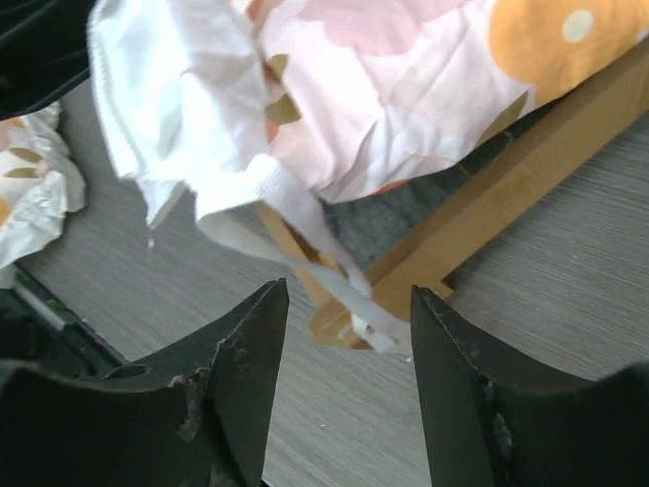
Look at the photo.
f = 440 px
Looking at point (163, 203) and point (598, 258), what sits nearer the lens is point (163, 203).
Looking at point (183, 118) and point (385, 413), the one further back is point (385, 413).
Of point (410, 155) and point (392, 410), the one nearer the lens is point (410, 155).
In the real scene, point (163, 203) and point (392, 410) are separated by 21.2 centimeters, point to point.
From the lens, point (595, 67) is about 14.4 centimeters away.
